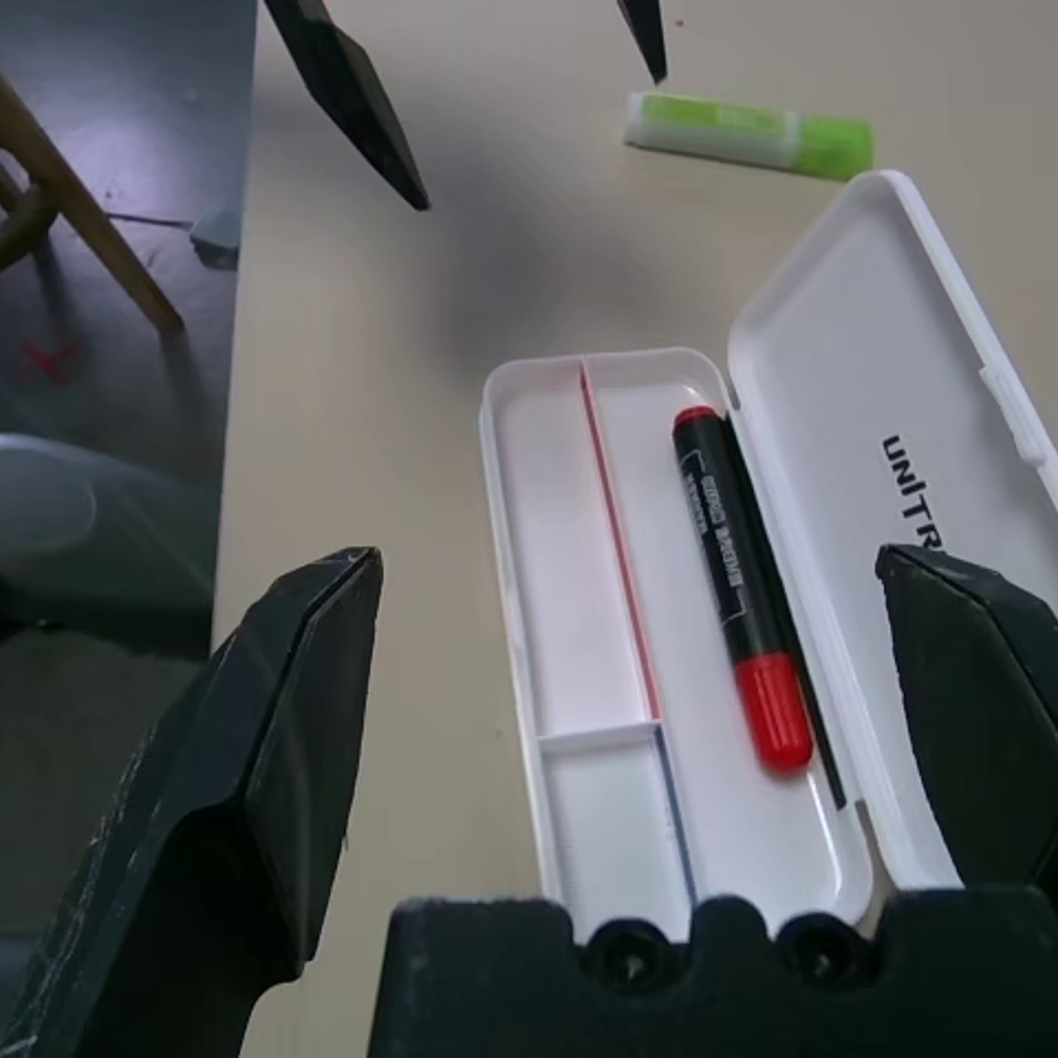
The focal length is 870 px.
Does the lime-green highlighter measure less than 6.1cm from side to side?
Yep.
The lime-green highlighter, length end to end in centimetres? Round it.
11
